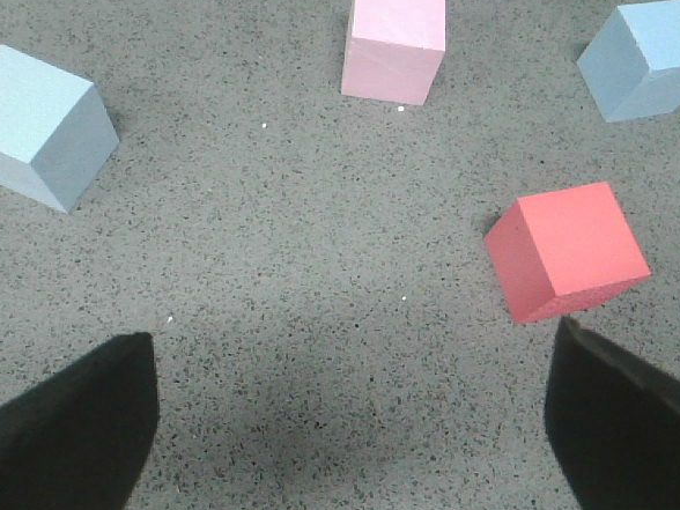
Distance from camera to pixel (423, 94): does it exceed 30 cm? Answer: yes
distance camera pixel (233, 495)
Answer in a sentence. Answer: From where the picture was taken, pixel (233, 495) is about 30.9 cm away.
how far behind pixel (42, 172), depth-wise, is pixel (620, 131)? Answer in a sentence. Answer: The additional distance from the camera to pixel (620, 131), beyond pixel (42, 172), is 11.5 cm.
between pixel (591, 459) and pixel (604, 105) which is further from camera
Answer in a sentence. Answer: Between pixel (591, 459) and pixel (604, 105), the greater distance from the camera belongs to pixel (604, 105).
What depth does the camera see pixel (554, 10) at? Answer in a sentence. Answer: Pixel (554, 10) lies at roughly 47.2 cm from the camera.
